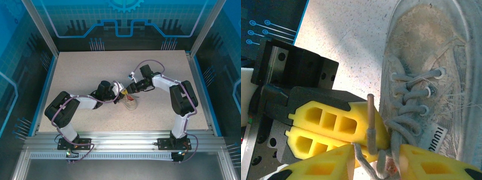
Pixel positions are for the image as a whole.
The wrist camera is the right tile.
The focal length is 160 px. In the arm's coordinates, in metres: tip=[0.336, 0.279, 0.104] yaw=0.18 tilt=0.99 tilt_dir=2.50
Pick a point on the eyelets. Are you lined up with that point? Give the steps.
Eyelets: at (429, 92)
Spot straight below the gripper: (419, 145)
Offset right in the image: about 0.012 m
Offset up in the image: about 0.039 m
Image right, in the arm's axes = (cos(yaw), sin(yaw)) = (cos(0.18), sin(0.18)) = (0.984, 0.179)
Image up, in the arm's axes = (-sin(yaw), cos(yaw)) = (-0.179, 0.984)
Move = offset right * image right + offset up * image up = 0.012 * (0.984, 0.179) + 0.039 * (-0.179, 0.984) = (0.005, 0.041) m
New position = tip + move = (0.336, 0.279) + (0.005, 0.041) = (0.341, 0.320) m
Length of the move = sqrt(0.005^2 + 0.041^2) = 0.041 m
Lined up (within 0.02 m)? 0.041 >= 0.02, so no
